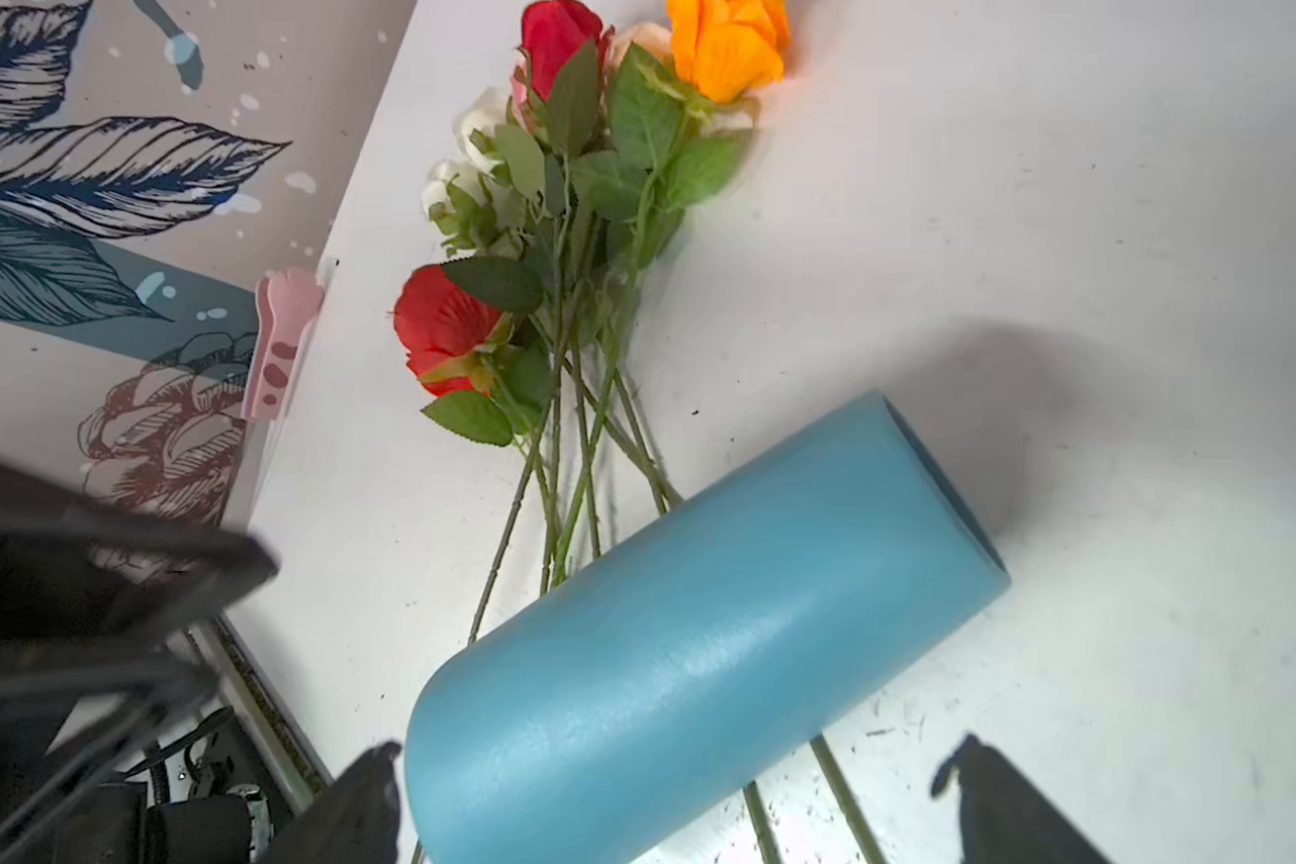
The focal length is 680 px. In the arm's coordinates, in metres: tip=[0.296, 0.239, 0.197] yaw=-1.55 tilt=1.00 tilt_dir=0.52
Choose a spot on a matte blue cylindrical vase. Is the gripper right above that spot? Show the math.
Matte blue cylindrical vase: at (702, 647)
Spot straight below the gripper: (995, 713)
Error right in the image ~ -0.056 m
Error up in the image ~ 0.020 m
Image right, in the arm's axes = (cos(yaw), sin(yaw)) = (cos(-1.55), sin(-1.55)) = (0.021, -1.000)
Image up, in the arm's axes = (-sin(yaw), cos(yaw)) = (1.000, 0.021)
Move = error right * image right + error up * image up = -0.056 * (0.021, -1.000) + 0.020 * (1.000, 0.021) = (0.019, 0.056) m
Goal = tip + move = (0.296, 0.239) + (0.019, 0.056) = (0.315, 0.295) m
Distance to move = sqrt(0.019**2 + 0.056**2) = 0.059 m
Lined up (within 0.02 m)? 0.059 >= 0.02, so no
